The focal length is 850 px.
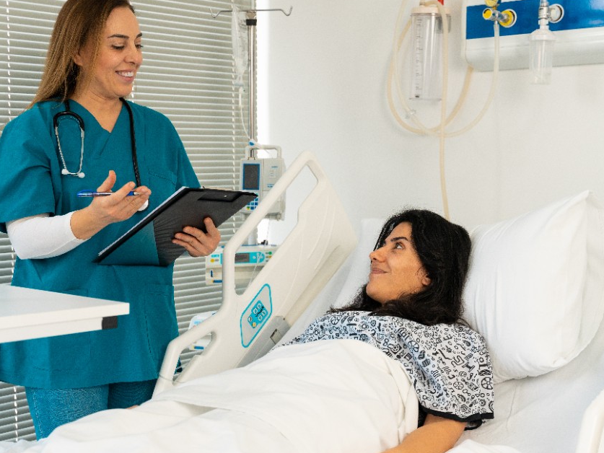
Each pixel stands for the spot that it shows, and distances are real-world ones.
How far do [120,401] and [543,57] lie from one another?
5.05ft

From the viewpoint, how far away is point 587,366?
6.50ft

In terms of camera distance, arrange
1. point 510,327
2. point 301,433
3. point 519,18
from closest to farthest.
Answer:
point 301,433 → point 510,327 → point 519,18

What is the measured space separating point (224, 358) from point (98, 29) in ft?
2.97

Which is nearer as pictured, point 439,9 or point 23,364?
point 23,364

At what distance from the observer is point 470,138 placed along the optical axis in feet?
9.29

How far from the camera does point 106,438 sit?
1.39 metres

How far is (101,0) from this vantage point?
87.1 inches

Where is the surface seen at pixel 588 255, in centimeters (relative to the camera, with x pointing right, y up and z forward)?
(70, -7, 210)

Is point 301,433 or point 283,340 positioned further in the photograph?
point 283,340

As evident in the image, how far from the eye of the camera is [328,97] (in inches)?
128

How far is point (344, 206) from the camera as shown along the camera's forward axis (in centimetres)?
321

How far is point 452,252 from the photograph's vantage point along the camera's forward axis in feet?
6.90

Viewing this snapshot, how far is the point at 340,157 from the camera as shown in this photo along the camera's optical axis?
126 inches

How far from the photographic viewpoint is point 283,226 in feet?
11.5

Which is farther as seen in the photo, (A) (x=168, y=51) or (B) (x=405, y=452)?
(A) (x=168, y=51)

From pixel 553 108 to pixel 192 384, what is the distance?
1.51 meters

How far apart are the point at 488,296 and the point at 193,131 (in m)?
1.64

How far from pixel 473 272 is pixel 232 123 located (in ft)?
5.36

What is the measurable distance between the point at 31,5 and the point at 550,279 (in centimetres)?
186

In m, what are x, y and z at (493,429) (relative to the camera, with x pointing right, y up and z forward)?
(0.42, -0.45, 1.90)

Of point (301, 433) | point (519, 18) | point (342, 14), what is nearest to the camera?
point (301, 433)

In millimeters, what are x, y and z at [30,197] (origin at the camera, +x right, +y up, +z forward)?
(-650, 70, 2027)
